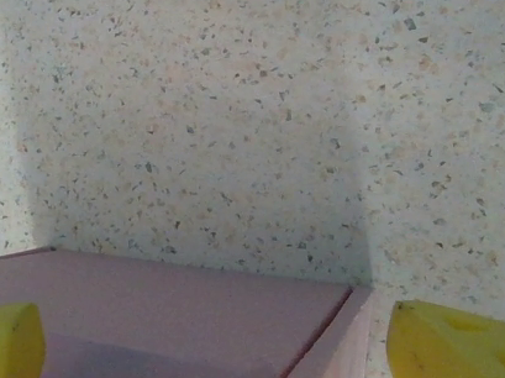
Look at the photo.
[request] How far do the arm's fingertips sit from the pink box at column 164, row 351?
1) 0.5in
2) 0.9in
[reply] 2
